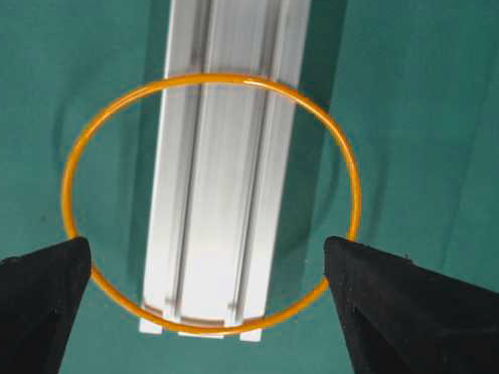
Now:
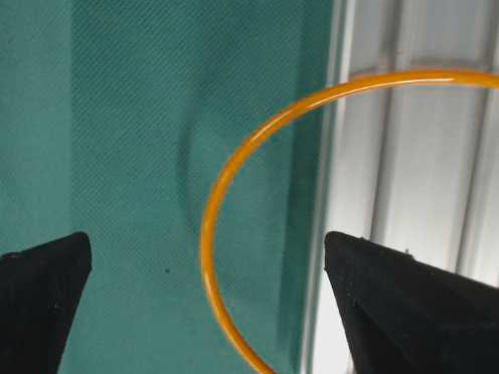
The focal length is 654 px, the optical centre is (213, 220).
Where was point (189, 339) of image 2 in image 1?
hidden
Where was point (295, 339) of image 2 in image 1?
[141, 277]
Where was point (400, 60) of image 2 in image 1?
[206, 67]
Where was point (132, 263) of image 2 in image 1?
[16, 212]
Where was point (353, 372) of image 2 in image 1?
[177, 295]
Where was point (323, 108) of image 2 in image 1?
[161, 100]
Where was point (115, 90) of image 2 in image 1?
[7, 78]
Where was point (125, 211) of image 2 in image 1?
[12, 170]
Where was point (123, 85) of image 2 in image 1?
[13, 75]
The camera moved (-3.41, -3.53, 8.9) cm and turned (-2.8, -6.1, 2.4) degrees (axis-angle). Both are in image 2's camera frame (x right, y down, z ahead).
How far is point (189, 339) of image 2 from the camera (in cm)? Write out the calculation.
In image 1: hidden, so can't triangulate
Estimated depth ≈ 27.1 cm
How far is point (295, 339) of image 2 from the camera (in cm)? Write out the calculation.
In image 1: (141, 277)
Lens distortion: small
Corrected for the turn = (141, 277) rotated by (2.8, 6.1, -2.4) degrees = (213, 246)
Parallax in y = 246 - 339 = -93 px
Pixels from centre = 246 - 220 = 26 px
Depth = (focal length × move down - pixels from centre × move ahead) / parallax = (654 × (-3.53) - 26 × 8.9) / (-93) = (-2308.62 - 231.4) / (-93) = -2540.02 / (-93) = 27.3 cm
